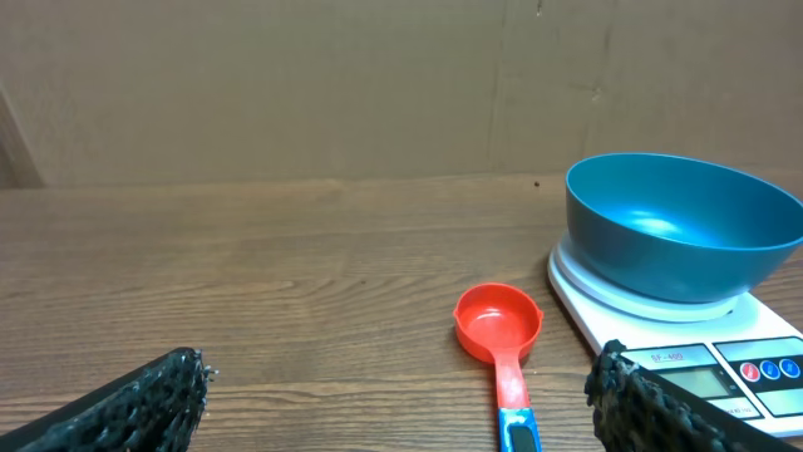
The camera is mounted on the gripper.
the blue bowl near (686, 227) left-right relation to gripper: right
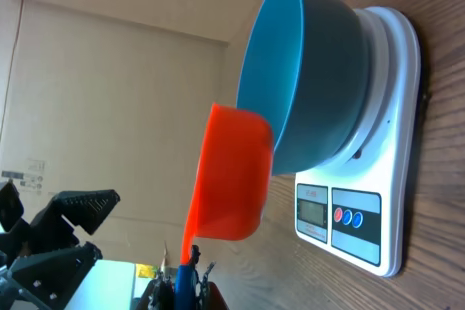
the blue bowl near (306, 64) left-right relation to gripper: right
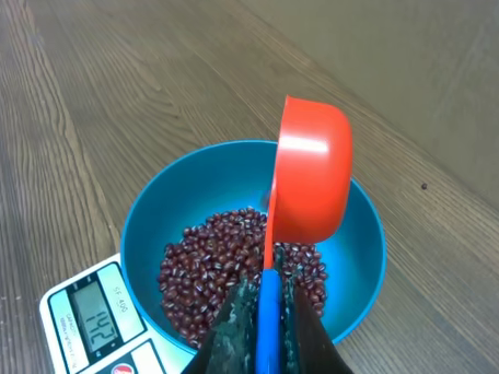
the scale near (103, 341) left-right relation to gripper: left
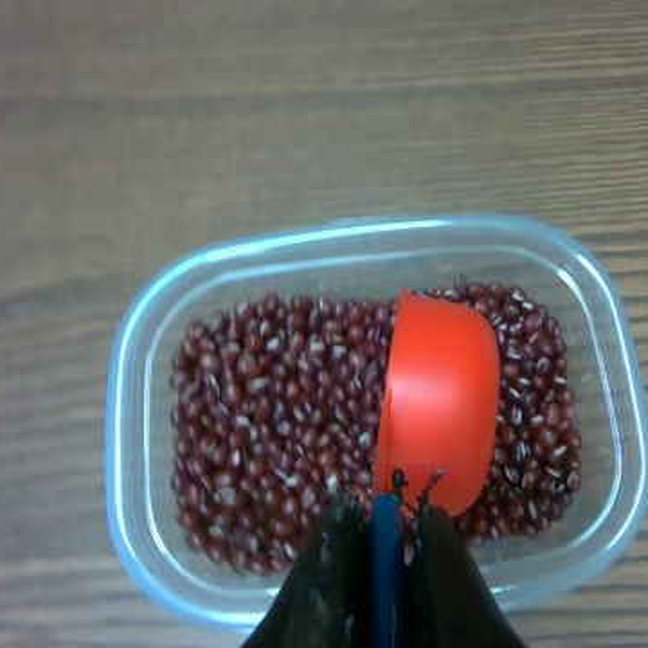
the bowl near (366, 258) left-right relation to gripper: left
